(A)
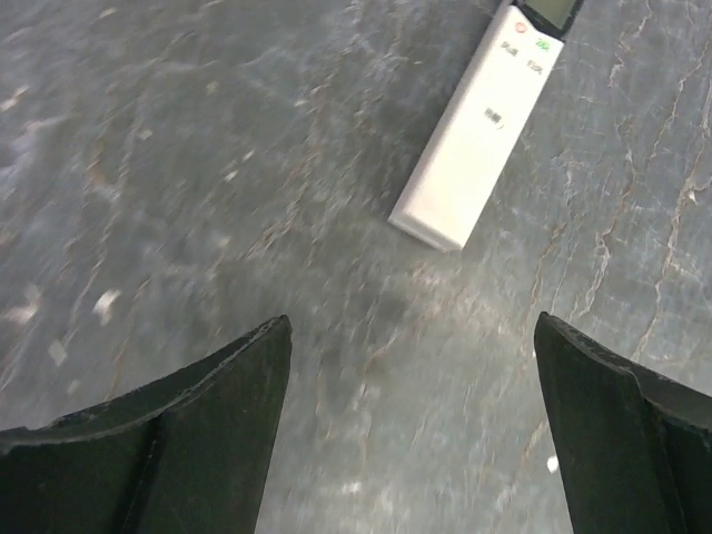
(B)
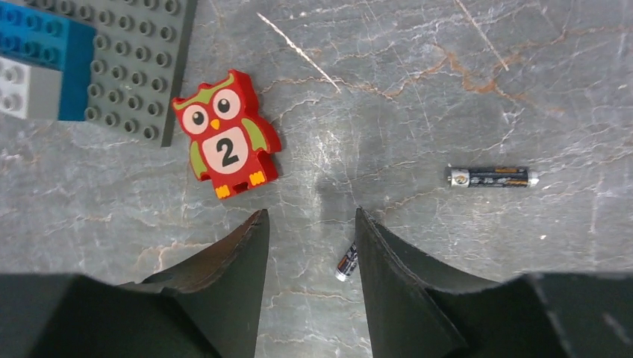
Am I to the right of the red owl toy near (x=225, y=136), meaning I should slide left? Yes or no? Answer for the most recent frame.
Yes.
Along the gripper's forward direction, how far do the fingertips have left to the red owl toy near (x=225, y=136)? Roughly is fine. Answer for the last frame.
61 millimetres.
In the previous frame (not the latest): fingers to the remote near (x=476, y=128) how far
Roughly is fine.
89 millimetres.
